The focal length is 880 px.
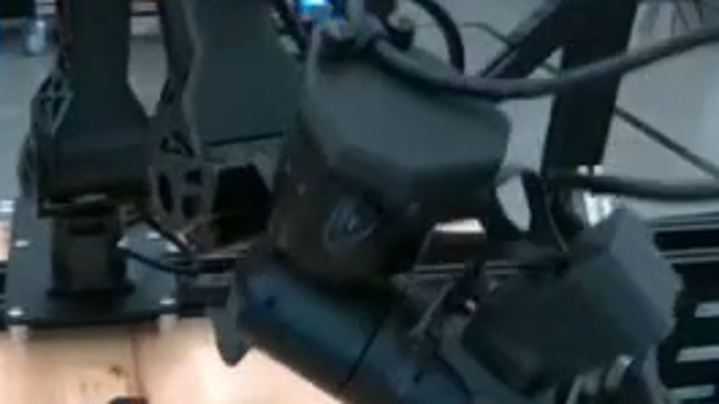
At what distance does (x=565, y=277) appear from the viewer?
0.930 ft

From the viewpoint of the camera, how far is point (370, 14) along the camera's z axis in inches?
12.06

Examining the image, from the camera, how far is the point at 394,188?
0.858ft

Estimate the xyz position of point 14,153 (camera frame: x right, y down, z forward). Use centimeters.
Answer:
(-125.6, -18.2, 309.0)

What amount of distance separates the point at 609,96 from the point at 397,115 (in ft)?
1.401

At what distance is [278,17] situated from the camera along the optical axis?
37.4 cm

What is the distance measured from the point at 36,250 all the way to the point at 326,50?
45.5 cm

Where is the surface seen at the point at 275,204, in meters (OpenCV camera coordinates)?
(-0.028, 0.001, 0.288)

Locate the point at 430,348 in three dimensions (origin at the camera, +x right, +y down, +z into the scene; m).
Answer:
(0.023, 0.050, 0.303)

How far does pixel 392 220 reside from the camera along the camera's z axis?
0.888 ft

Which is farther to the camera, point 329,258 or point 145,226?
point 145,226

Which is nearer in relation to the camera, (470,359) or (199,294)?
(470,359)

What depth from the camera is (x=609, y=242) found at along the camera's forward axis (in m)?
0.286

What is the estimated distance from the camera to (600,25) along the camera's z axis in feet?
2.118

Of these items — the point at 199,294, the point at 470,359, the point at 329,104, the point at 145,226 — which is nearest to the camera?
the point at 329,104

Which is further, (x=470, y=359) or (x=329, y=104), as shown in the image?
(x=470, y=359)

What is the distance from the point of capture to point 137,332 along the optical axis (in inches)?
24.44

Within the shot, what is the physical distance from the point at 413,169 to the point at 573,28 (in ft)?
1.366

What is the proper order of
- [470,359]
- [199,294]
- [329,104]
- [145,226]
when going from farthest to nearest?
1. [145,226]
2. [199,294]
3. [470,359]
4. [329,104]

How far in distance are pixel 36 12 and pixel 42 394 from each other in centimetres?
410.2

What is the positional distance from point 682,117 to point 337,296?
391.9cm

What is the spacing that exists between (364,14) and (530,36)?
1.183 ft

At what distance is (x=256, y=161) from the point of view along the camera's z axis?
1.087 ft
